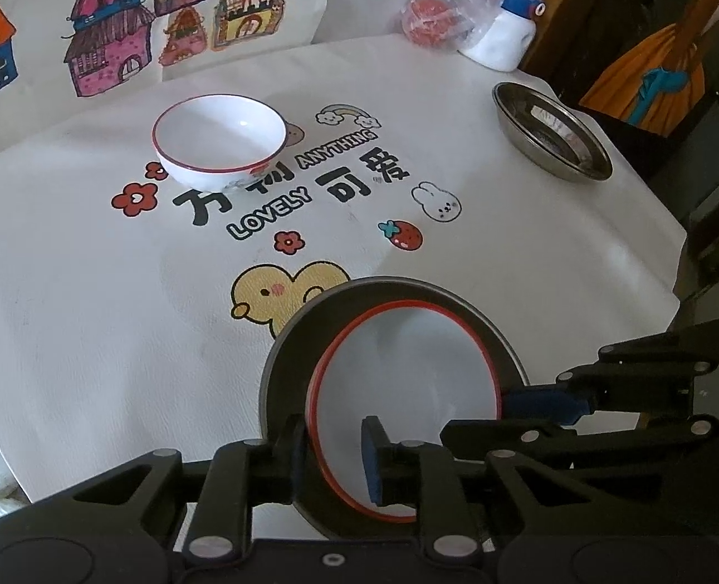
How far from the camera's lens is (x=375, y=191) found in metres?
0.30

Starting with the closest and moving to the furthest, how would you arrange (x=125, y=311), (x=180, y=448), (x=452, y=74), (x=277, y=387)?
(x=277, y=387), (x=180, y=448), (x=125, y=311), (x=452, y=74)

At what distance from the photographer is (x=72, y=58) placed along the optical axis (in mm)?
230

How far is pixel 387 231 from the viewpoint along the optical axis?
11.16 inches

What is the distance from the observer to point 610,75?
0.75 m

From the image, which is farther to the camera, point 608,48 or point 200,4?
point 608,48

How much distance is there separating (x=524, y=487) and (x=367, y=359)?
93 millimetres

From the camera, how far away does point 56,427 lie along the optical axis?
155mm

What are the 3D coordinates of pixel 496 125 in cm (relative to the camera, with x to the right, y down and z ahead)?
(15.6, -19.0, 42.9)

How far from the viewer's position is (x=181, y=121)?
9.91 inches

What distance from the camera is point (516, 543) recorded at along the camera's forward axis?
0.06 metres

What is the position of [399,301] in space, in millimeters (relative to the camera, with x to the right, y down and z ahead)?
(16, 4, 162)

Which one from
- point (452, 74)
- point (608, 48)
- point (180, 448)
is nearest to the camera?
point (180, 448)

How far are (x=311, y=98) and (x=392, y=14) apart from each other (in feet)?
0.83

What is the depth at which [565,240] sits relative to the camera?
1.137 feet

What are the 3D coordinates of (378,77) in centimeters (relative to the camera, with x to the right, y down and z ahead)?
(2.4, -23.5, 41.3)

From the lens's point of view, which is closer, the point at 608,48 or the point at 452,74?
the point at 452,74

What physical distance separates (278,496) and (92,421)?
0.421ft

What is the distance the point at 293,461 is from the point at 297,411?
1.60 inches

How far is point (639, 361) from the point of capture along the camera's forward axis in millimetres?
149

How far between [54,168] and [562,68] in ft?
2.91

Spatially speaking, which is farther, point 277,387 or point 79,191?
point 79,191
